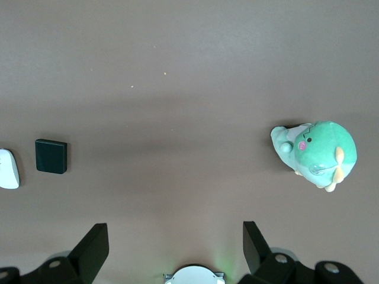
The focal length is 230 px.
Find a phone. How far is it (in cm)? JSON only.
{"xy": [51, 156], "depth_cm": 57.6}
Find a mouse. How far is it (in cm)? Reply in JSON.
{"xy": [8, 168], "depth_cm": 58.9}
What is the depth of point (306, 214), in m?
0.64
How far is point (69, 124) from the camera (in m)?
0.57
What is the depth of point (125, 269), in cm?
71.1
